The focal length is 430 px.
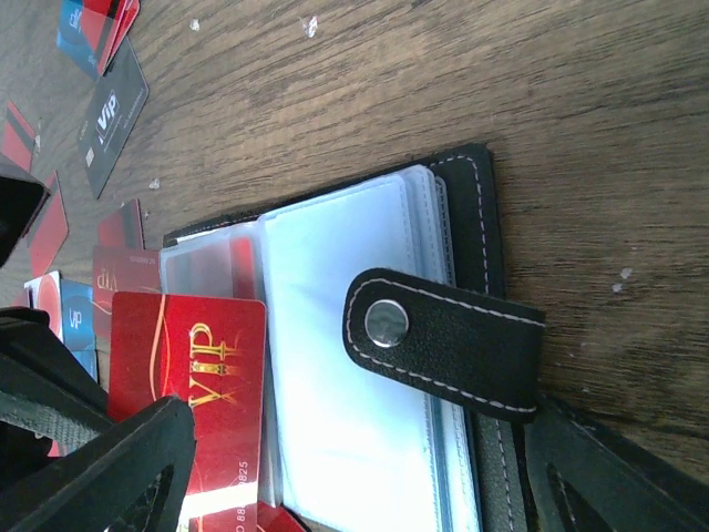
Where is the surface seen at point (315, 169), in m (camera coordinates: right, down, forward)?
(-0.012, -0.032, 0.142)

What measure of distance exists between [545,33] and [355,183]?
0.061 metres

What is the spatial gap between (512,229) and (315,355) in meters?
0.065

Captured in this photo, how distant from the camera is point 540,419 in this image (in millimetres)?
91

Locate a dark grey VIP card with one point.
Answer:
(116, 116)

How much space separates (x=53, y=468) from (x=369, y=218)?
0.081m

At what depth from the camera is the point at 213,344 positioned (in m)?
0.138

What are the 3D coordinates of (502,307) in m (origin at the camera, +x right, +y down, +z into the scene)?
(0.028, 0.008, 0.080)

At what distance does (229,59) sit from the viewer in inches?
6.72

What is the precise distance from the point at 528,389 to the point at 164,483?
0.238ft

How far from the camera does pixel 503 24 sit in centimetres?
10.1

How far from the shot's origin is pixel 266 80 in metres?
0.157

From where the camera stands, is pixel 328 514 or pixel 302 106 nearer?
pixel 328 514

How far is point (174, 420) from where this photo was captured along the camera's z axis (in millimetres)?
87

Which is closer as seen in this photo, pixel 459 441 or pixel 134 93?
pixel 459 441

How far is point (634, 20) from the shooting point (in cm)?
8.5

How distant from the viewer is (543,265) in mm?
97

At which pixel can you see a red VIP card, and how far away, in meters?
(188, 387), 0.138 meters

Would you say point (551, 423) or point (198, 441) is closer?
point (551, 423)
